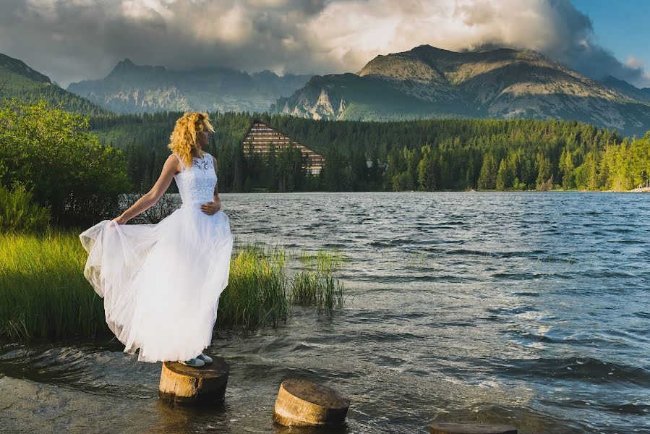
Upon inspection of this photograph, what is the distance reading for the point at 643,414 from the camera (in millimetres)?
7648

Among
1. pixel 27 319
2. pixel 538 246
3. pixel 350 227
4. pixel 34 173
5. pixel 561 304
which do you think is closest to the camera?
pixel 27 319

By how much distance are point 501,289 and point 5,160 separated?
17.7 m

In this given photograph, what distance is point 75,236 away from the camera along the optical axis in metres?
16.5

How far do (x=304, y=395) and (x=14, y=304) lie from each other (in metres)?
6.79

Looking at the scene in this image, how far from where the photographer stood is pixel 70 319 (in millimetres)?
10117

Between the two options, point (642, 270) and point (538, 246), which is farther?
point (538, 246)

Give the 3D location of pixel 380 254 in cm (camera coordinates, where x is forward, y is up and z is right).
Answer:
(2589, -179, 263)

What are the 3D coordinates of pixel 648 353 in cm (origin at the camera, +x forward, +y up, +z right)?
(1073, -267, 634)

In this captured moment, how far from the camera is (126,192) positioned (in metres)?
25.2

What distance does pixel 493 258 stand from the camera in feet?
83.5

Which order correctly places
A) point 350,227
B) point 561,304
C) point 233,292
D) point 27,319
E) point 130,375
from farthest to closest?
point 350,227 > point 561,304 > point 233,292 > point 27,319 > point 130,375

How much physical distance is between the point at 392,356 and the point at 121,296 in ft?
17.7

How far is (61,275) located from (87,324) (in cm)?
135

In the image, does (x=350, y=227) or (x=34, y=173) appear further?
(x=350, y=227)

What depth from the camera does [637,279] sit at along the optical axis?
2012 centimetres

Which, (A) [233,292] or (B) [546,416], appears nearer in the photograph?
(B) [546,416]

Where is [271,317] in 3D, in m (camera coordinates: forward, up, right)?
(12.61, -2.30, -1.23)

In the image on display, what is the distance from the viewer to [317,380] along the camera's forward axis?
29.2 feet

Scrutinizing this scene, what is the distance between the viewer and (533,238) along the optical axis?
3503cm

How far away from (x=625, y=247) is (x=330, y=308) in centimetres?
2308

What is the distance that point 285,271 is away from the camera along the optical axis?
19.4m

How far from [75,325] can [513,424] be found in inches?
306
